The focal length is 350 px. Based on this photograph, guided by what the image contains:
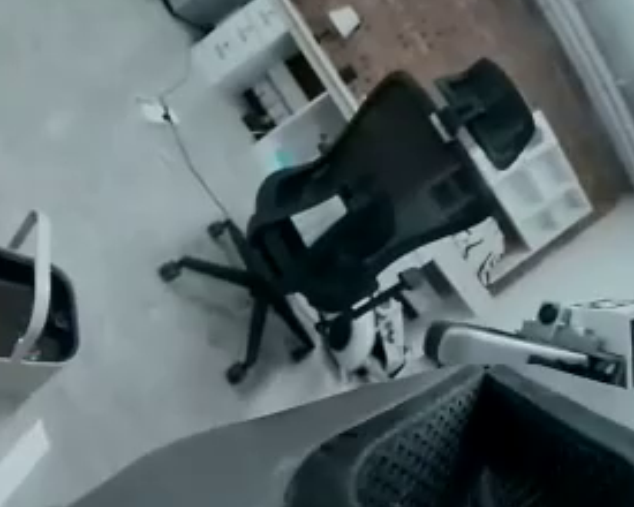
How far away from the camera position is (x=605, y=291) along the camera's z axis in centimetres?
183.6

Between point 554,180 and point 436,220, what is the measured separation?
6.659 ft

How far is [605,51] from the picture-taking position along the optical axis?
1881mm

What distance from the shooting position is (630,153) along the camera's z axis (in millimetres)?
1907

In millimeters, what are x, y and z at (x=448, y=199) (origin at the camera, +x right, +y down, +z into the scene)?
(336, -140, 869)

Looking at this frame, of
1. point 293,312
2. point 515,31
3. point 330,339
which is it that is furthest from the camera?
point 515,31

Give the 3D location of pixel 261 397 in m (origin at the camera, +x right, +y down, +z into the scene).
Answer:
(-0.204, 0.483, 1.247)

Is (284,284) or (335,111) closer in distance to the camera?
(284,284)

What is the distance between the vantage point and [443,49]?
2.327 meters

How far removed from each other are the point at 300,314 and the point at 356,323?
26.0 cm

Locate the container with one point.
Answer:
(8, 303)

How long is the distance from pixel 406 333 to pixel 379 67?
2.175m

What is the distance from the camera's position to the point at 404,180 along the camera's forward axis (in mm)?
953

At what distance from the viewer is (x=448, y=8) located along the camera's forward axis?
2204 mm

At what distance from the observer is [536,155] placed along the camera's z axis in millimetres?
2191

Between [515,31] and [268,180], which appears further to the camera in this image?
[515,31]

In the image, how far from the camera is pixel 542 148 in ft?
7.057

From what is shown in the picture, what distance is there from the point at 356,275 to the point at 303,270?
16.6cm
